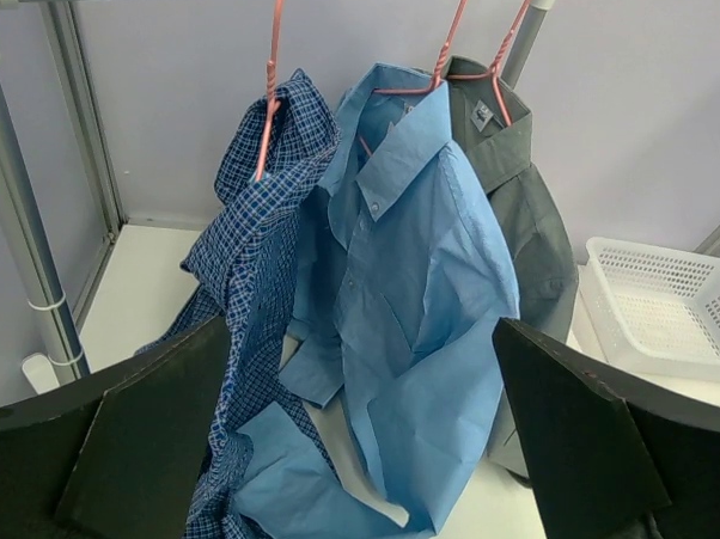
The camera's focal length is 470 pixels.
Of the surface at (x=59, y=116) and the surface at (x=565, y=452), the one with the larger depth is the surface at (x=59, y=116).
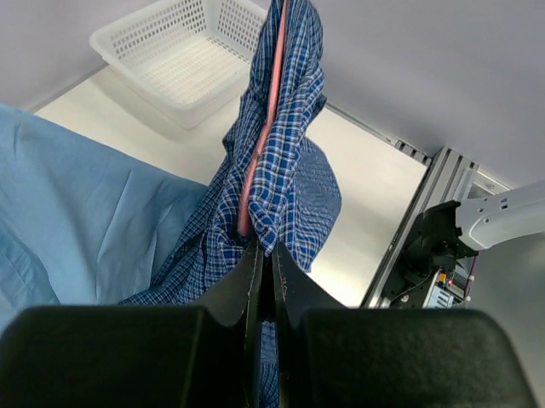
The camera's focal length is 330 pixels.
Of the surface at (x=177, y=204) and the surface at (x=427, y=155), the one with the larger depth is the surface at (x=427, y=155).
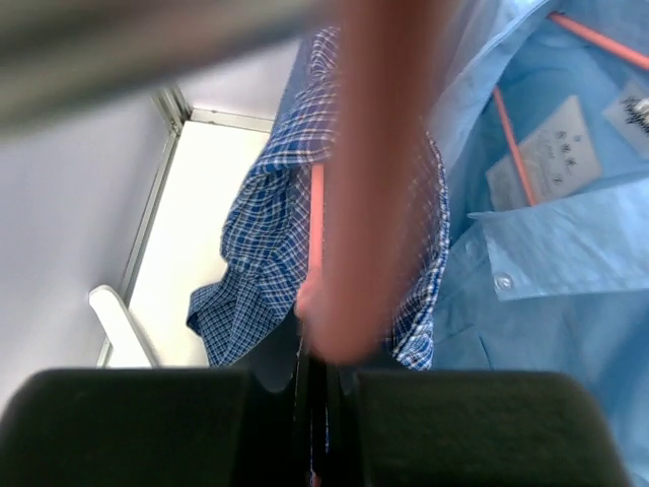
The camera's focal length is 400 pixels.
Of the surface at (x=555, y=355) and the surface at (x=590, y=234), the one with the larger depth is the surface at (x=555, y=355).
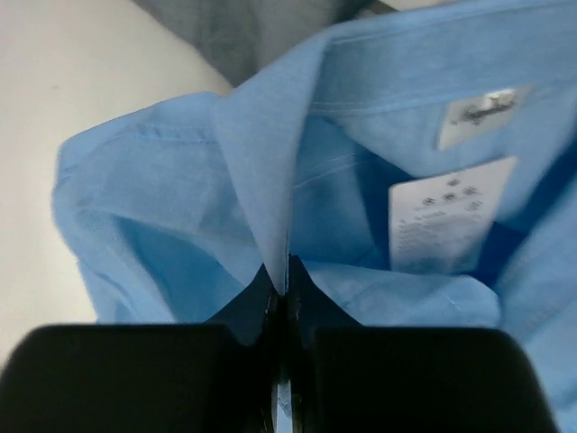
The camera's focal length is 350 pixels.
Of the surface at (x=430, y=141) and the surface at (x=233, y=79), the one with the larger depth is the surface at (x=233, y=79).
